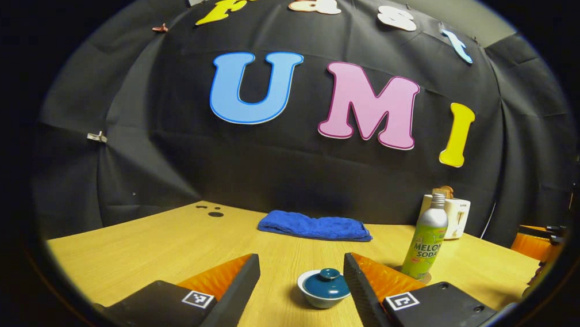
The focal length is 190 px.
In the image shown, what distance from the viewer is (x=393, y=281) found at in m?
0.078

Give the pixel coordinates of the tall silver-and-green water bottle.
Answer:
(427,238)

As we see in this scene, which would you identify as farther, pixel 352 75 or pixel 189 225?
pixel 352 75

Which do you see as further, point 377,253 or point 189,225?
point 189,225

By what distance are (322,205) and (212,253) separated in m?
0.454

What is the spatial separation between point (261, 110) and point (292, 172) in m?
0.277

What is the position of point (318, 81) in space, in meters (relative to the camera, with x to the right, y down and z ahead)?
(0.095, -0.343, 0.618)

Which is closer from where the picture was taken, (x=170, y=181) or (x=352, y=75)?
(x=352, y=75)

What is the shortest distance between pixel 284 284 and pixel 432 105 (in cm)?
85.8

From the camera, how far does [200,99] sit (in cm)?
65.2

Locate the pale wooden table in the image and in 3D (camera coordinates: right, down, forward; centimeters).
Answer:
(166, 244), at (-27.3, 18.8, 29.9)

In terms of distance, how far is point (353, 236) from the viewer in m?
0.480

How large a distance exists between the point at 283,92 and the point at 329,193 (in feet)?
1.462

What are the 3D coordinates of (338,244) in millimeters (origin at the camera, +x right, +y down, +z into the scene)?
(129, 251, 449)

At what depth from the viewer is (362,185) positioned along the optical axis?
0.645 m

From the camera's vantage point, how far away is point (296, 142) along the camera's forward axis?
2.129 ft

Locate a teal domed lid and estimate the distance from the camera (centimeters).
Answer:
[323,288], 17.5 centimeters

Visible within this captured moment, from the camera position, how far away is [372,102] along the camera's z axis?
1.983ft

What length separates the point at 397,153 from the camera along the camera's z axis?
0.616 m

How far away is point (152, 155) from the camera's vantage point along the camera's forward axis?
64.0cm
